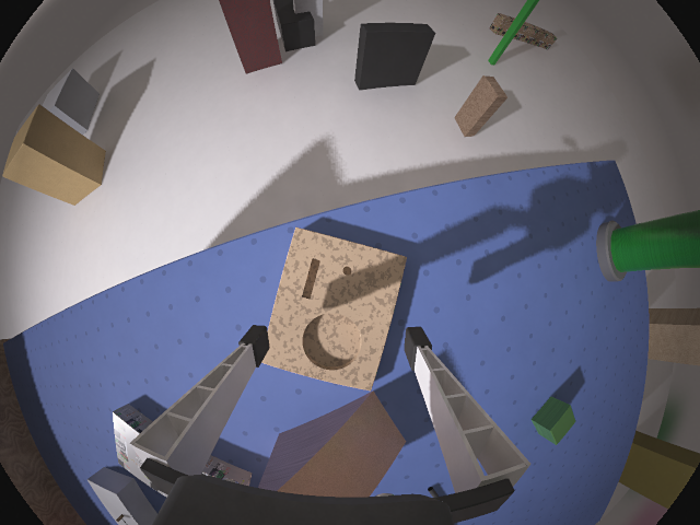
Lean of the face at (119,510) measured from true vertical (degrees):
88
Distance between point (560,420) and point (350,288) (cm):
27.8
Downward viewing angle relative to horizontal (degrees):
83
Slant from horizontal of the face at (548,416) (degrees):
90
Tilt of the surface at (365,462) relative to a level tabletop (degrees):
47
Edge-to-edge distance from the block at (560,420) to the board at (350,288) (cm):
21.3
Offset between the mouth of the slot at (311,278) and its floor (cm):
0.6
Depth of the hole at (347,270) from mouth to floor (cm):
0.5
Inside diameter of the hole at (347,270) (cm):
0.7
